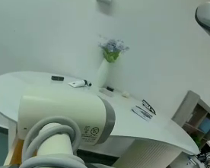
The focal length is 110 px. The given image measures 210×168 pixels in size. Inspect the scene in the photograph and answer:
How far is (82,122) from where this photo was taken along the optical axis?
0.12 metres

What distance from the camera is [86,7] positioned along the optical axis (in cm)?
70.7

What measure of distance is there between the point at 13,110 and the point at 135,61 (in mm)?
837

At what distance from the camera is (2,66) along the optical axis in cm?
61.1

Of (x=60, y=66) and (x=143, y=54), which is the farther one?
(x=143, y=54)

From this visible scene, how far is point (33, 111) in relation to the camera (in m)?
0.10

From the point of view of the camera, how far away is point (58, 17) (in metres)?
0.67

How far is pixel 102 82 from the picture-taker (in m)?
0.81

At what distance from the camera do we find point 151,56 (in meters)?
0.93

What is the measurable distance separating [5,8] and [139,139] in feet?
3.41

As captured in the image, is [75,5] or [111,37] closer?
[75,5]

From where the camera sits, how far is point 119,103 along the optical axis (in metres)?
0.66

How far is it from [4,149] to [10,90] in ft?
2.57

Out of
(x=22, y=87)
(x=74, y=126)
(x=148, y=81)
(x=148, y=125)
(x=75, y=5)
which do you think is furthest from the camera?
(x=148, y=81)

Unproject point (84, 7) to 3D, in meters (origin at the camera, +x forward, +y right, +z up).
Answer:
(0.702, -0.093, 0.492)

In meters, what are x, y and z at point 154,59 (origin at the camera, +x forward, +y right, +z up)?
(0.940, 0.380, 0.191)

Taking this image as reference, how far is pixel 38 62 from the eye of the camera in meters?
0.69

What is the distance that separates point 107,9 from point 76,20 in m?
0.21

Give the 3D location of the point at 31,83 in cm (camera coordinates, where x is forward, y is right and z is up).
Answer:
(42.8, -30.7, 1.4)

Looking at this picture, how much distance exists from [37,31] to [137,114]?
77.1 cm

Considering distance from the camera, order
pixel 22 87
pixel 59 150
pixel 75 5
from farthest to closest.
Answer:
pixel 75 5 > pixel 22 87 > pixel 59 150

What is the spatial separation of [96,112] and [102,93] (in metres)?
0.56

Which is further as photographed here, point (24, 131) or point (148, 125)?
point (148, 125)
